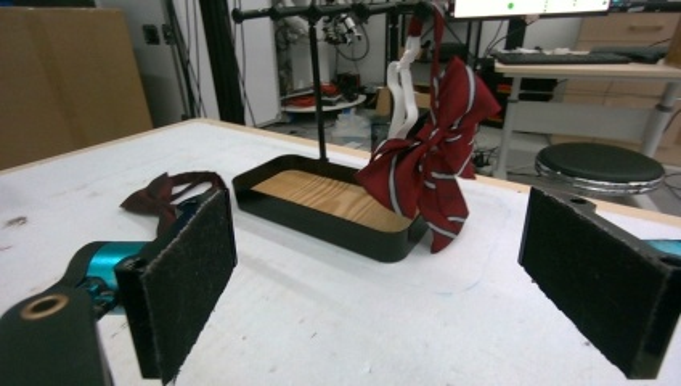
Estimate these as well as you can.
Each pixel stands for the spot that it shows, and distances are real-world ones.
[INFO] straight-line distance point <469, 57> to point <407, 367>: 3.02 metres.
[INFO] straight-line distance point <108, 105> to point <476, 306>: 2.02 metres.
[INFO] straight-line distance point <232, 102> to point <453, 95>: 1.34 metres.
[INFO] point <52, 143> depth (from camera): 1.59 metres.
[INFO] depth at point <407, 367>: 0.20 metres.
